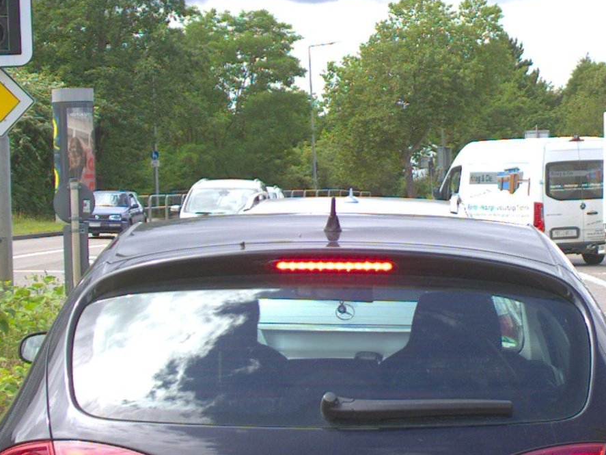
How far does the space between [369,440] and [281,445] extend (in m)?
0.22

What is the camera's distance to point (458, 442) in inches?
191

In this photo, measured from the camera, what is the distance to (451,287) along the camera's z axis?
5.02m

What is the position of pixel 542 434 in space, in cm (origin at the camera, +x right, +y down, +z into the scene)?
(51, 44, 494)

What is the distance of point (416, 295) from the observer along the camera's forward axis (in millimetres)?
4997

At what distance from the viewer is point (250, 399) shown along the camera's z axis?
564 centimetres

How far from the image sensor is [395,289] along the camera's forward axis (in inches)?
206

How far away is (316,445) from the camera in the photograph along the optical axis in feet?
16.4

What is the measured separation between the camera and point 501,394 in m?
5.43

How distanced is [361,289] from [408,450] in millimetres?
479

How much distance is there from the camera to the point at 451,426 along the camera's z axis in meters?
5.05

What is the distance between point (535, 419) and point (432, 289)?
387mm

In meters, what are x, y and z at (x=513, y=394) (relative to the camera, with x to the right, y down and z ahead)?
(0.49, 0.38, 5.41)

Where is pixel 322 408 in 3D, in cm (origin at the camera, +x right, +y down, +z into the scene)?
(4, 41, 538)

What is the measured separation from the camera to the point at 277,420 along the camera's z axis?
5313 millimetres
